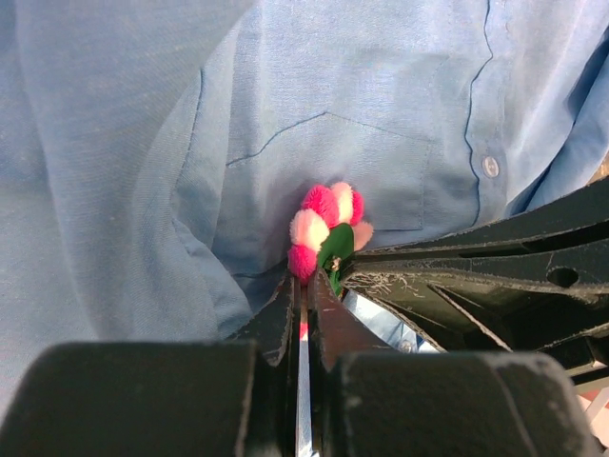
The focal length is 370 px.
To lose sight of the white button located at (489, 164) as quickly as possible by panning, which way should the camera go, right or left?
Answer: Left
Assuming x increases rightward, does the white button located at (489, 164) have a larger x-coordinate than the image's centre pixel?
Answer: Yes
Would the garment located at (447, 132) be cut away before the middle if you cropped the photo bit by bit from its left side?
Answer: No
